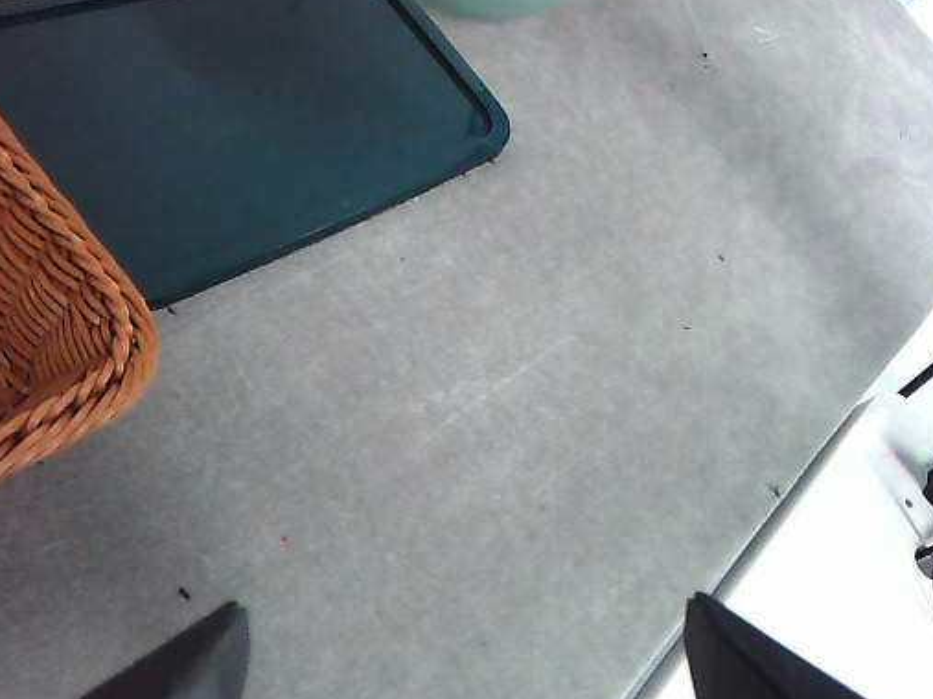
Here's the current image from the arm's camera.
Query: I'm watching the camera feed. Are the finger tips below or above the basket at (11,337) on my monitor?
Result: Below
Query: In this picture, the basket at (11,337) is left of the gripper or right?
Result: Left
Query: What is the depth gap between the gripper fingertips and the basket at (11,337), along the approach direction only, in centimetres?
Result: About 19.3 centimetres
